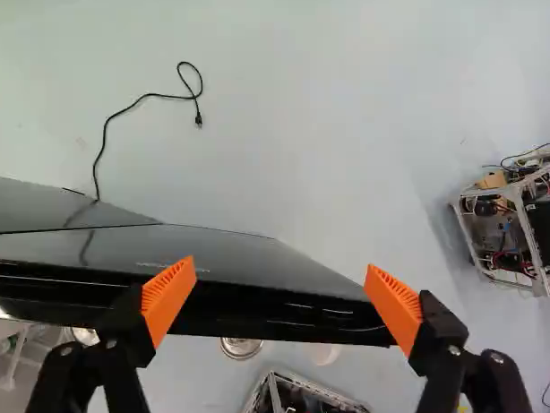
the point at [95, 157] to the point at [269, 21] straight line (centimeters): 99.9
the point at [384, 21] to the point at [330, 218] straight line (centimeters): 111.2
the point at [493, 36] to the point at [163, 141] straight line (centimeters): 206.0
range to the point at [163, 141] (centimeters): 95.3
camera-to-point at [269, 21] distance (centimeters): 106.4
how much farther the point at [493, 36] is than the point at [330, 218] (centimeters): 24.9
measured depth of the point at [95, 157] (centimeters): 90.7
